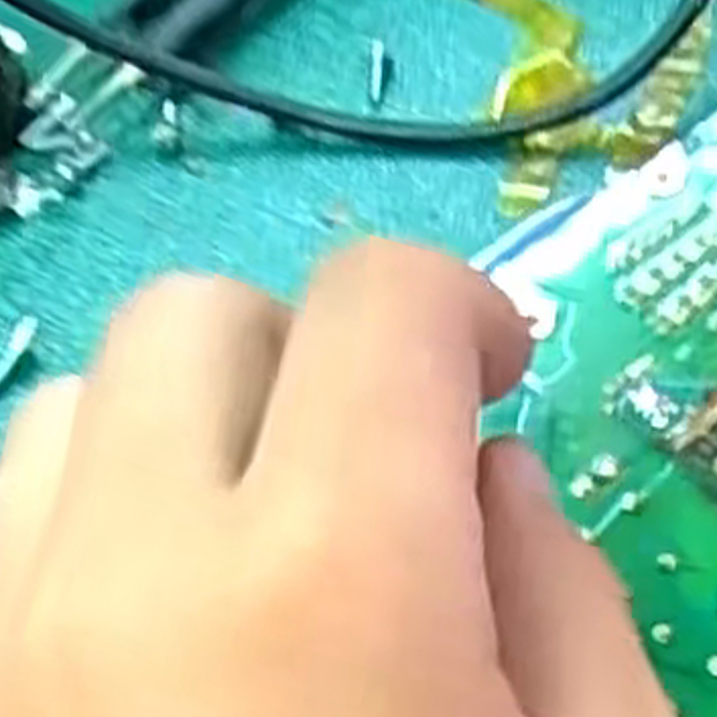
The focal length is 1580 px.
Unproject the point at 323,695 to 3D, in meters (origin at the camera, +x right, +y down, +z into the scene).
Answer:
(-0.003, 0.029, 0.133)

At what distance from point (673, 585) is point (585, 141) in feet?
0.423

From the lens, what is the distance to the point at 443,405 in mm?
153

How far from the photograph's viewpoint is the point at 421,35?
35.6 cm

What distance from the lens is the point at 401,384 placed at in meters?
0.152

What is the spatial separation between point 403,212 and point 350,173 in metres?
0.015

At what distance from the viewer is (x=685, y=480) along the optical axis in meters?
0.237

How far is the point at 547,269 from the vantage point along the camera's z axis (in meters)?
0.273

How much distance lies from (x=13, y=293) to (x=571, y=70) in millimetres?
127

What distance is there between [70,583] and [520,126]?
0.671ft

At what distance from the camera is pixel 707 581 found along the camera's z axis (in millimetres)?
228

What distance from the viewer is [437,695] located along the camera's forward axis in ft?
0.445

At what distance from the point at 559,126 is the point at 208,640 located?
21.5 centimetres

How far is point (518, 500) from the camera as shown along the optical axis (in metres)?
0.191

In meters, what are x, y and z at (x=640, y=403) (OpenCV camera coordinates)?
(0.045, 0.007, 0.249)

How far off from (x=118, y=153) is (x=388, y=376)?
7.78 inches

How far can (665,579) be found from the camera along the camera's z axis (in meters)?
0.228

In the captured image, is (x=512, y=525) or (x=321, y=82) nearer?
(x=512, y=525)

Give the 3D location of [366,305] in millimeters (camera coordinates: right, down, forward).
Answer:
(1, -5, 158)
